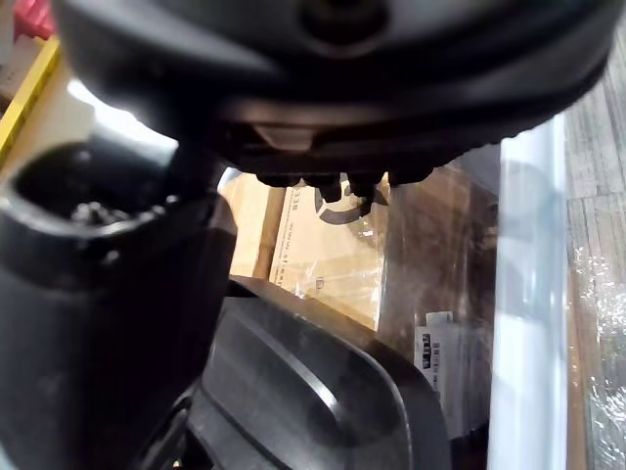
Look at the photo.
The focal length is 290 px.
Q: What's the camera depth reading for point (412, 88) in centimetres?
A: 4.8 cm
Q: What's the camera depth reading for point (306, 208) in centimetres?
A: 22.2 cm
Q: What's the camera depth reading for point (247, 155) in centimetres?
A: 6.2 cm
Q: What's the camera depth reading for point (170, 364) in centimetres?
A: 5.5 cm
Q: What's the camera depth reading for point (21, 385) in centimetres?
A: 4.1 cm
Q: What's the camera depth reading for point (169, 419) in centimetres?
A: 6.3 cm
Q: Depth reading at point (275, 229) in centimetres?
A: 24.3 cm
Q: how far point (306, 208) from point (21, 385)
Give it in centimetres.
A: 19.0 cm
